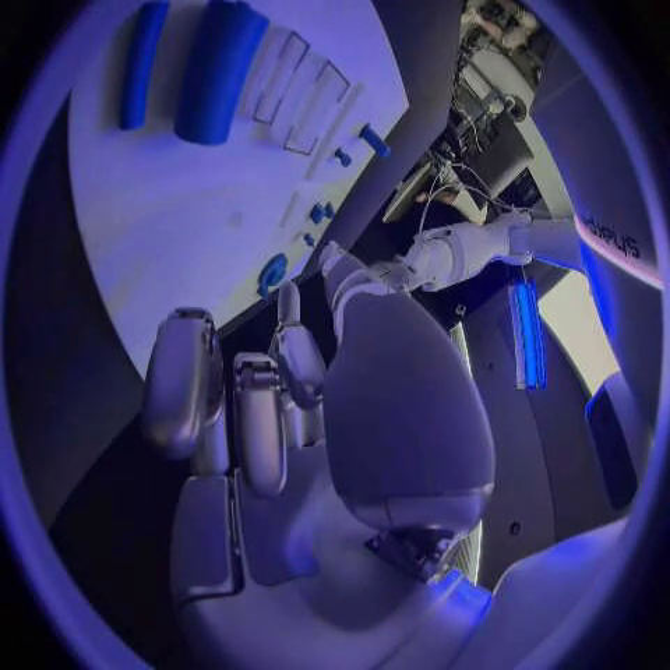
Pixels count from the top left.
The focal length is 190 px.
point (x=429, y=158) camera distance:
1188 mm.
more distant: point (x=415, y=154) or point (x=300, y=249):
Point (x=415, y=154).
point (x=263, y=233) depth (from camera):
221 mm.
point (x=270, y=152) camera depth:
133 mm.
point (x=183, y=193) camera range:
96 mm.
